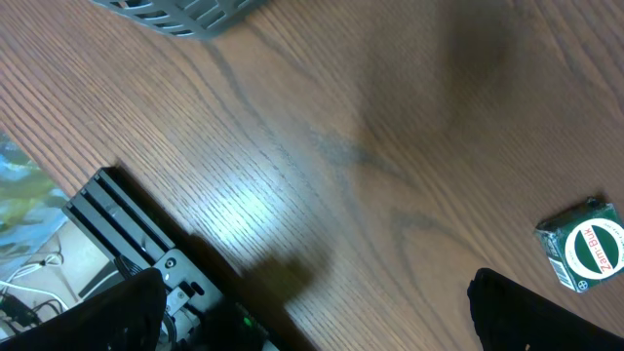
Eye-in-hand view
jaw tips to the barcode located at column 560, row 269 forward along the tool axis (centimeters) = 15.7
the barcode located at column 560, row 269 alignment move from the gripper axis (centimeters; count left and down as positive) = [-23.2, 13.8]
